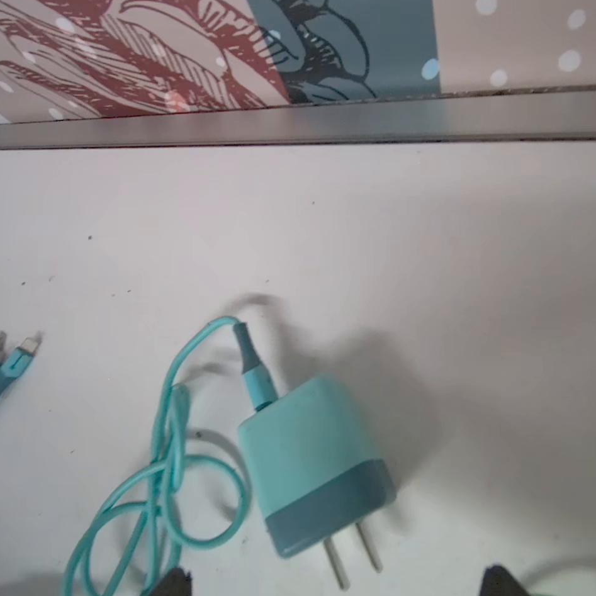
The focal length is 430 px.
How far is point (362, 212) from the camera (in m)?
0.188
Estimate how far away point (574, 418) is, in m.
0.140
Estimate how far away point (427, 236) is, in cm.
17.5
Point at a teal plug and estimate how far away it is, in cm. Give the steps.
Position in the image: (315, 463)
Opposite edges: (248, 473), (365, 427)
Span in pixels = √((365 − 248)² + (473 − 427)²) = 126 px
Physical span ≈ 4.3 cm
Depth = focal length × physical span ÷ span in pixels = 430 × 4.3 ÷ 126 = 14.7 cm
